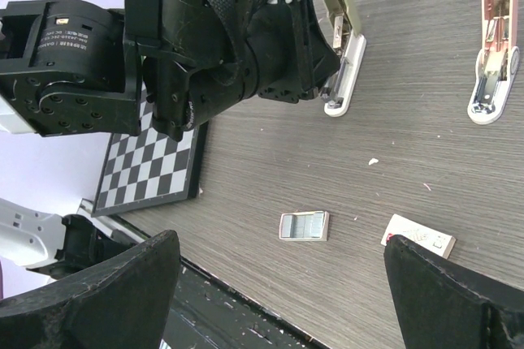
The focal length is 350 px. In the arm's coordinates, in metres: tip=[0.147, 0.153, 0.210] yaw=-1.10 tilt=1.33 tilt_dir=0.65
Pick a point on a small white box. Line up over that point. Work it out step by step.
Small white box: at (432, 239)
Where the gripper would land: (428, 292)
Error right in the image ≈ 0.015 m
Error up in the image ≈ 0.040 m
Image right, in the arm's axes = (cos(yaw), sin(yaw)) = (cos(-1.10), sin(-1.10)) = (0.454, -0.891)
Image up, in the arm's axes = (-sin(yaw), cos(yaw)) = (0.891, 0.454)
Move = error right · image right + error up · image up = 0.015 · (0.454, -0.891) + 0.040 · (0.891, 0.454) = (0.042, 0.005) m
New position = tip + move = (0.147, 0.153) + (0.042, 0.005) = (0.189, 0.158) m
Length of the move = √(0.042² + 0.005²) = 0.042 m
Lined up before the move (within 0.02 m)? 0.042 ≥ 0.02, so no
